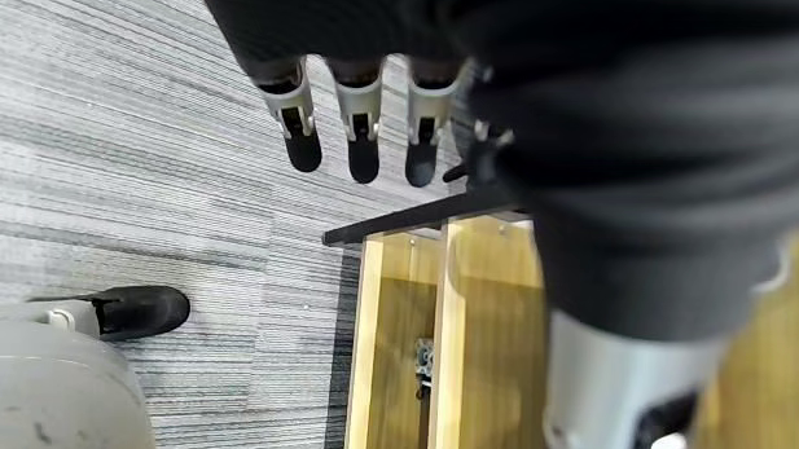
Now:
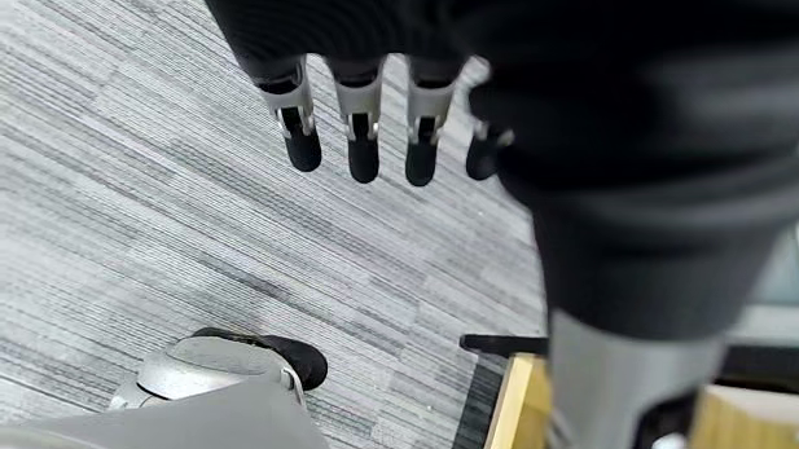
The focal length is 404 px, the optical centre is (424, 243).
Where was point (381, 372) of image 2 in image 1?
[249, 289]
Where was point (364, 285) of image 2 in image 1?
[206, 210]
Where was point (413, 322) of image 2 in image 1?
[271, 234]
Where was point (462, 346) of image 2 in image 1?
[325, 243]
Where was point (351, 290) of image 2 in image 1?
[193, 219]
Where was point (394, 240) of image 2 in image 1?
[226, 156]
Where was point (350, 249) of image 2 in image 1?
[176, 175]
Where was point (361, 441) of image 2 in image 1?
[248, 355]
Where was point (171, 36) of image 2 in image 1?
out of view
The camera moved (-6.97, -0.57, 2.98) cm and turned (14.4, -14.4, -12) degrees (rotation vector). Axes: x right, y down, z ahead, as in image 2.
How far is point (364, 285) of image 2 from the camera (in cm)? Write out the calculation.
Same point in image 1: (206, 210)
Lens distortion: small
With the camera's turn undone = (206, 210) rotated by (-14.4, 14.4, 12) degrees = (324, 280)
Parallax in x = 324 - 364 = -40 px
Pixels from centre = 324 - 424 = -100 px
Depth = (focal length * move right - pixels from centre * move ahead) / parallax = (404 * (-6.97) - (-100) * 2.98) / (-40) = (-2815.88 - (-298)) / (-40) = -2517.88 / (-40) = 62.9 cm
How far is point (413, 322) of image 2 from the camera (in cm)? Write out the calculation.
Same point in image 1: (271, 234)
Lens distortion: small
With the camera's turn undone = (271, 234) rotated by (-14.4, 14.4, 12) degrees = (372, 314)
Parallax in x = 372 - 413 = -41 px
Pixels from centre = 372 - 424 = -52 px
Depth = (focal length * move right - pixels from centre * move ahead) / parallax = (404 * (-6.97) - (-52) * 2.98) / (-41) = (-2815.88 - (-154.96)) / (-41) = -2660.92 / (-41) = 64.9 cm
